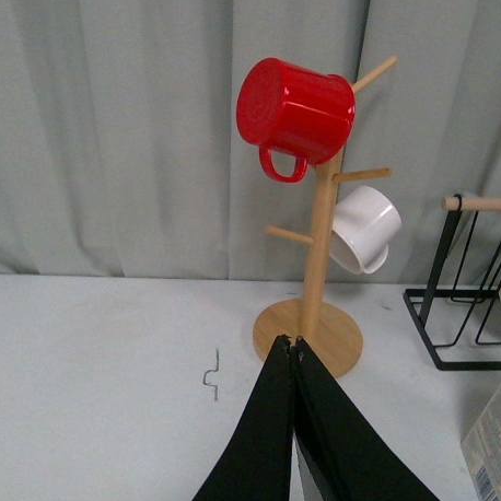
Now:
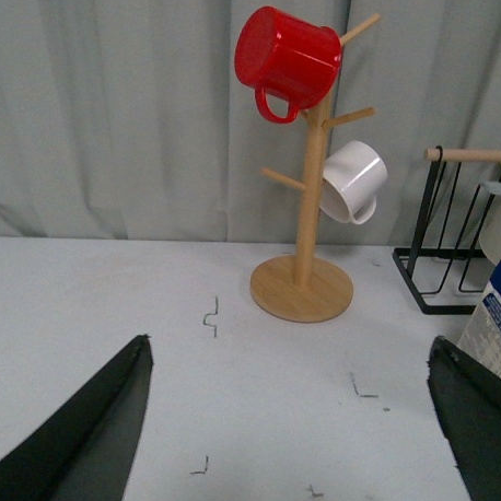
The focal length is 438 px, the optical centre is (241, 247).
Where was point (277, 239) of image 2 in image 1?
[281, 277]
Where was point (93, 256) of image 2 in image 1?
[87, 298]
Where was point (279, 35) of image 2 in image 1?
[286, 91]
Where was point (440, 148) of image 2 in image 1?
[459, 196]
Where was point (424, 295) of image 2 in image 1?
[439, 348]
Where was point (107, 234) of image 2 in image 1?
[102, 272]
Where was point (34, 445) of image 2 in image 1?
on the gripper
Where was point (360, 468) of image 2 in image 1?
out of view
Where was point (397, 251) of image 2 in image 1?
[409, 292]
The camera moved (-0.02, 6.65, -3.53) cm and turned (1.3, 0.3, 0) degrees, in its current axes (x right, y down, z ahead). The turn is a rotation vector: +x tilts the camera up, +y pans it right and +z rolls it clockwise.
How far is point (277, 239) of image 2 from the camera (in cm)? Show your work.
Same point in image 1: (281, 277)
Lens distortion: small
With the camera's turn undone = (281, 277) rotated by (-1.3, -0.3, 0) degrees = (279, 287)
Disparity in y = 287 - 239 = 48 px
Pixels from centre = 287 - 247 = 40 px
Depth = (focal length * move down - pixels from centre * move ahead) / disparity = (438 * 6.65 - 40 * (-3.53)) / 48 = (2912.7 - (-141.2)) / 48 = 3053.9 / 48 = 63.6 cm
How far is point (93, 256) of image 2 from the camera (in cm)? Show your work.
Same point in image 1: (87, 298)
Lens distortion: small
With the camera's turn undone = (87, 298) rotated by (-1.3, -0.3, 0) degrees = (84, 308)
Disparity in y = 308 - 256 = 52 px
Pixels from centre = 308 - 247 = 61 px
Depth = (focal length * move down - pixels from centre * move ahead) / disparity = (438 * 6.65 - 61 * (-3.53)) / 52 = (2912.7 - (-215.33)) / 52 = 3128.03 / 52 = 60.2 cm
